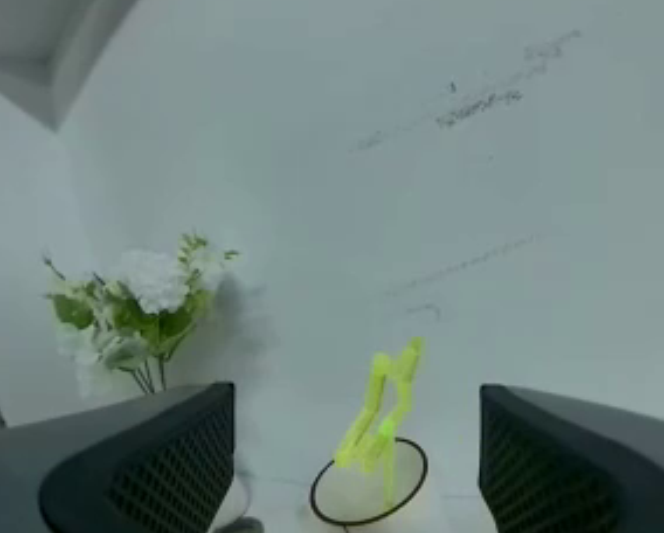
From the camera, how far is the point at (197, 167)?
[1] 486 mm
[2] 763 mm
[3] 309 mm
[3] 309 mm

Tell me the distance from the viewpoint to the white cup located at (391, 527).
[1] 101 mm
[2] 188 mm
[2] 188 mm

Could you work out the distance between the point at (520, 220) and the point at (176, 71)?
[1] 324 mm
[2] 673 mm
[1] 324 mm

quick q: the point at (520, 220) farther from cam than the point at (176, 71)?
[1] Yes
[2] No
[2] No

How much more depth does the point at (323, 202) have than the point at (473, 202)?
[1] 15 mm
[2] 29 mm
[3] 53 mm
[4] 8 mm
[3] 53 mm

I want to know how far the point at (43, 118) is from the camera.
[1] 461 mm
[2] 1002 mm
[1] 461 mm

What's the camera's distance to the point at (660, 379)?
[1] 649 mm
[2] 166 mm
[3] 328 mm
[2] 166 mm

